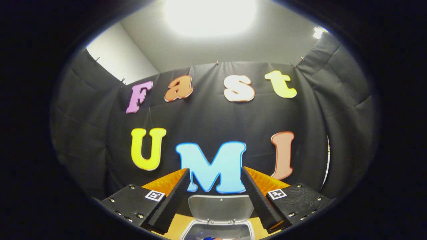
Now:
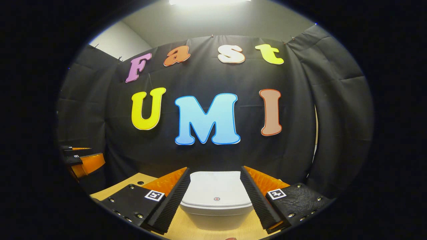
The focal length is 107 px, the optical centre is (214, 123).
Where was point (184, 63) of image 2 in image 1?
[186, 100]
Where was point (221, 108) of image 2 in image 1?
[227, 159]
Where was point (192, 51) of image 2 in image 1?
[196, 84]
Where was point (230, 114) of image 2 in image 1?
[237, 166]
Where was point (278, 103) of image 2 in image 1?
[291, 148]
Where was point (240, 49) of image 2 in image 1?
[248, 81]
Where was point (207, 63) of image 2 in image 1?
[212, 101]
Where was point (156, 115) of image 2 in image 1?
[156, 158]
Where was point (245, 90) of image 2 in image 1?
[254, 137]
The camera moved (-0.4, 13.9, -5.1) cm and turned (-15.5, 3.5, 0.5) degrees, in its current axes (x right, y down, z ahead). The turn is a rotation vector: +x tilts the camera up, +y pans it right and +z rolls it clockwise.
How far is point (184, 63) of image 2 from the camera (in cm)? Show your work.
Match in image 1: (186, 100)
Lens distortion: too large to triangulate
Estimated depth ≈ 59.4 cm
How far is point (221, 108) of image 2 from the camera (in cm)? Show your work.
Match in image 1: (227, 159)
Lens distortion: too large to triangulate
Estimated depth ≈ 53.2 cm
